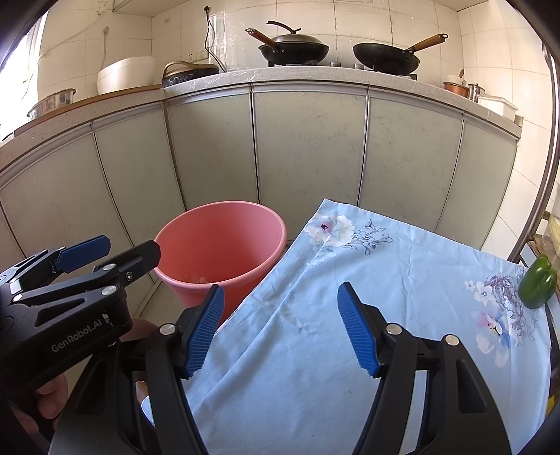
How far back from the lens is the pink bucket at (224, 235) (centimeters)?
It's roughly 44.2 centimeters from the lens.
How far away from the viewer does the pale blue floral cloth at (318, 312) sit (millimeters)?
Approximately 228 millimeters.
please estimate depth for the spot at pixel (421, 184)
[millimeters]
That's 692 millimeters.
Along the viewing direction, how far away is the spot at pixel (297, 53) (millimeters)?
I'd say 670 millimeters.
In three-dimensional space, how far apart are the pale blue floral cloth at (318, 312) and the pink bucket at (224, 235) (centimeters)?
Around 28.0 centimeters.
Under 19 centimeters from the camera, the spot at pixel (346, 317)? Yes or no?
Yes
